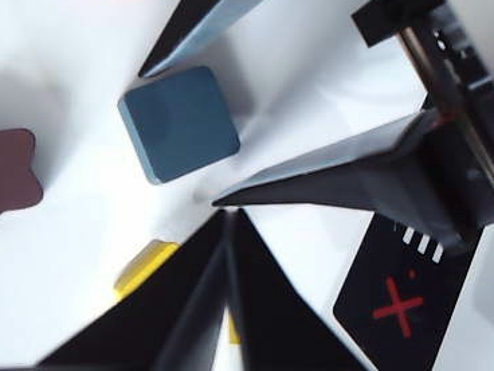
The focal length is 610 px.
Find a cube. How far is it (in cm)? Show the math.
Position in the image: (180, 125)
Edge pixels: (133, 142), (228, 103)
Apparent size = sqrt((228 - 133)**2 + (142 - 103)**2) = 103 px
Real size ~ 3.8 cm
Depth = focal length * real size / apparent size = 610 * 3.8 / 103 = 22.5 cm
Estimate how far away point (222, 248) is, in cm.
10.3
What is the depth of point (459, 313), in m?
0.290
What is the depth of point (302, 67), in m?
0.260
